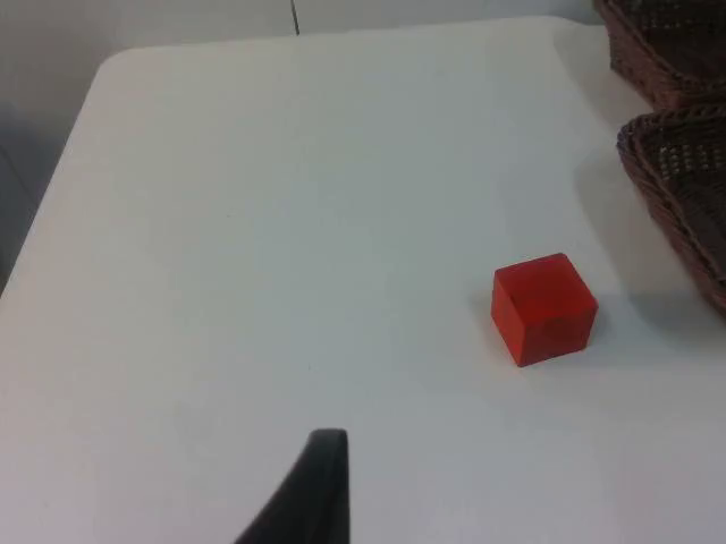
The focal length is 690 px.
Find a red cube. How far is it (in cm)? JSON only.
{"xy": [542, 303], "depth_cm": 43.6}
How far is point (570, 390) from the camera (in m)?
0.45
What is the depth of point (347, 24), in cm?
74.6
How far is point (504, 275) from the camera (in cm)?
45.3
